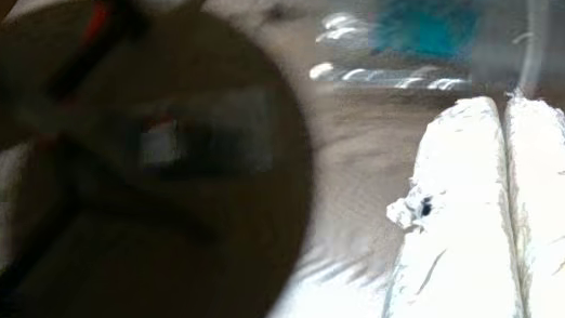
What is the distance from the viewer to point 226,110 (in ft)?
2.762

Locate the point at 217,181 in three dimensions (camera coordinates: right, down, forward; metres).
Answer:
(-0.069, 0.025, 0.819)

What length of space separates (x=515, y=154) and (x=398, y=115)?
0.710m

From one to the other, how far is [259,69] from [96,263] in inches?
10.96

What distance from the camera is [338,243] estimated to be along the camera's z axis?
76.8 cm

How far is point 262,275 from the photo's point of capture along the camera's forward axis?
30.53 inches

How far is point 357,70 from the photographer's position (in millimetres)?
763

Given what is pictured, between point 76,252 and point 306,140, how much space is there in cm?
27.6

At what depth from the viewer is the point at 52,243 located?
827 mm

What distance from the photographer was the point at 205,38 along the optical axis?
0.876 m

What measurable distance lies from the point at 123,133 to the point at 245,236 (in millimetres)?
190

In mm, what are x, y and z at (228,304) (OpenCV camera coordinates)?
(-53, 155, 774)

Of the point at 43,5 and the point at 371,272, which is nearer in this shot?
the point at 371,272

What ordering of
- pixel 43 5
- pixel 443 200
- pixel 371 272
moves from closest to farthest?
pixel 443 200, pixel 371 272, pixel 43 5

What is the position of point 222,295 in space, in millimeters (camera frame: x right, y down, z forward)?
(-60, 146, 778)

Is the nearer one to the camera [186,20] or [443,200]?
[443,200]

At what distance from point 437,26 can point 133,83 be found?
38.3 centimetres

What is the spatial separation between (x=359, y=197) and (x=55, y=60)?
1.345 ft

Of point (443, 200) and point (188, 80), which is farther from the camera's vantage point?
point (188, 80)

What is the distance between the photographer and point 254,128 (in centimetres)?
82.8

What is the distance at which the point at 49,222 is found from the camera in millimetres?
800

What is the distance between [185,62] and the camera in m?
0.872

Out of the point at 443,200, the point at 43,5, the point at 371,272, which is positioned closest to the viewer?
the point at 443,200
